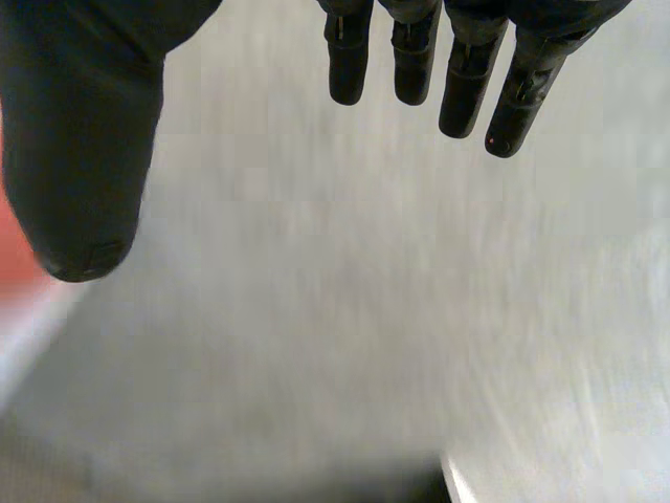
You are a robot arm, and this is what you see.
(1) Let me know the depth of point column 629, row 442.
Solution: about 38.3 in
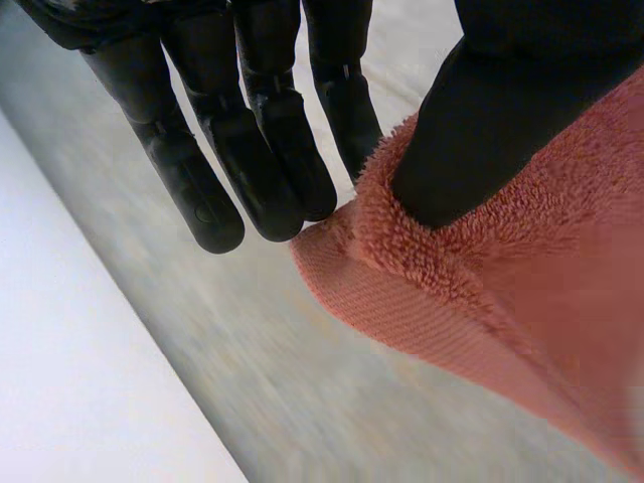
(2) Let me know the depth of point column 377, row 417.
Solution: about 20.3 in
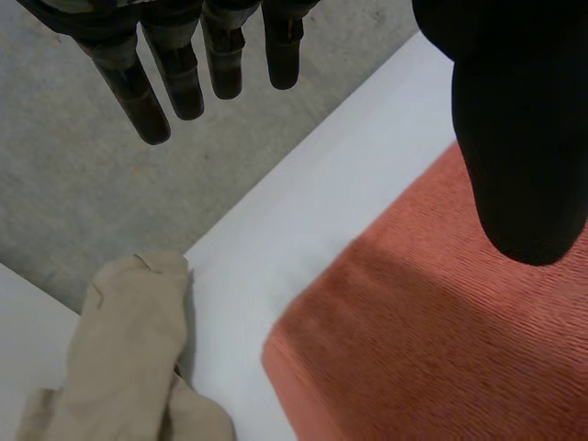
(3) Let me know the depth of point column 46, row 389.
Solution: about 16.9 in
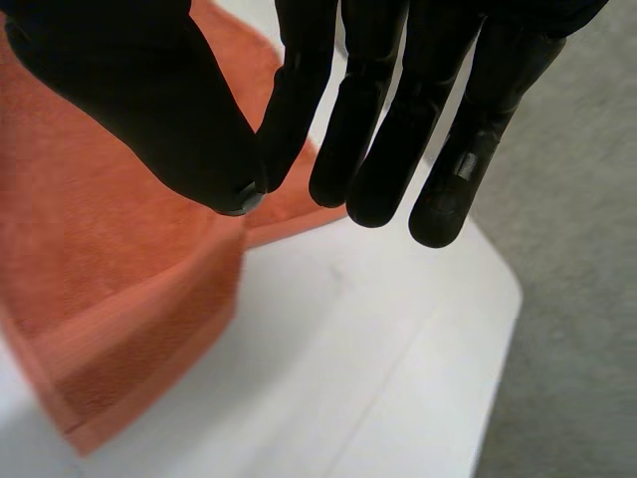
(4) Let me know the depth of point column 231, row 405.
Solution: about 10.9 in
